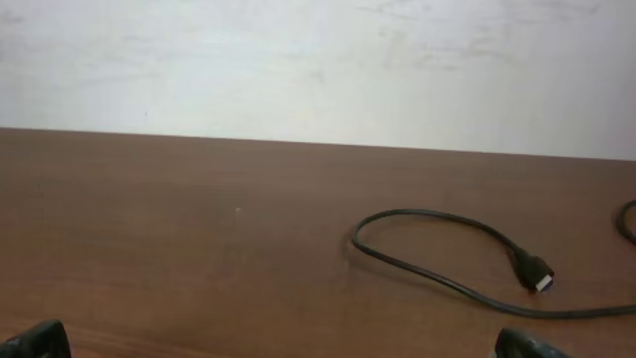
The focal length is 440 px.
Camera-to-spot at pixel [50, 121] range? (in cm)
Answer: About 68.4 centimeters
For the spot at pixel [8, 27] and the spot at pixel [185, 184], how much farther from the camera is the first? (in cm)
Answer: About 9.2 centimeters
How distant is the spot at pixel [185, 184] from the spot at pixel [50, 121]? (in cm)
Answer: About 33.3 centimeters
